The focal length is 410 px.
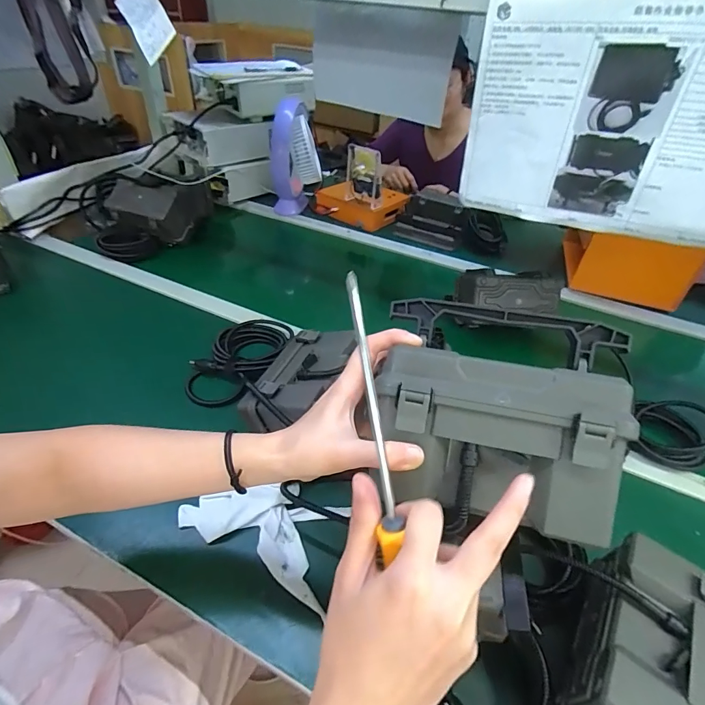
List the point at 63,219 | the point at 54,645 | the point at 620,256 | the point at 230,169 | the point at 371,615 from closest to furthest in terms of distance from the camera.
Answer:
the point at 371,615
the point at 54,645
the point at 620,256
the point at 63,219
the point at 230,169

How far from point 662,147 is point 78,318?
3.193ft

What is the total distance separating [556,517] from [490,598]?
0.08 meters

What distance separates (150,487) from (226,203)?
1003 millimetres

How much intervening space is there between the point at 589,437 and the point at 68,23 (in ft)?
2.79

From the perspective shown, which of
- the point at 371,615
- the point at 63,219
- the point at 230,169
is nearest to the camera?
the point at 371,615

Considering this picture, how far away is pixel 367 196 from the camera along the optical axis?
3.487 feet

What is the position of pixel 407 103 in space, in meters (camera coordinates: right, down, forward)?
(0.116, -0.524, 0.862)

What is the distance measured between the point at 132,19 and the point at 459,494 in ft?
2.36

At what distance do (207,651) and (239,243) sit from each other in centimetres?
94.5

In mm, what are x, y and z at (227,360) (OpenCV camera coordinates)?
(-193, 13, 634)

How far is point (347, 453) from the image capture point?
11.42 inches

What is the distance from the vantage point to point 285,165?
1135mm

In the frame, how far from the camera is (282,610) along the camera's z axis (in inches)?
16.58

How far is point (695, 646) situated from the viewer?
0.32 meters

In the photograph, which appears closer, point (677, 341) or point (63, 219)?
point (677, 341)

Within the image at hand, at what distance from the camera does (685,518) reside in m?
0.51

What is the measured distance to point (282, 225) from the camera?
1.13 metres

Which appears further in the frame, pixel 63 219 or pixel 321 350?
pixel 63 219

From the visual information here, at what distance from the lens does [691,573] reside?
1.183ft

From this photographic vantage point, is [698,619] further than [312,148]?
No

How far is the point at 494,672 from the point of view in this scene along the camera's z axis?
0.39 metres

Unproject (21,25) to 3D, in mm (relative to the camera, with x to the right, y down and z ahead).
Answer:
(-688, -680, 852)
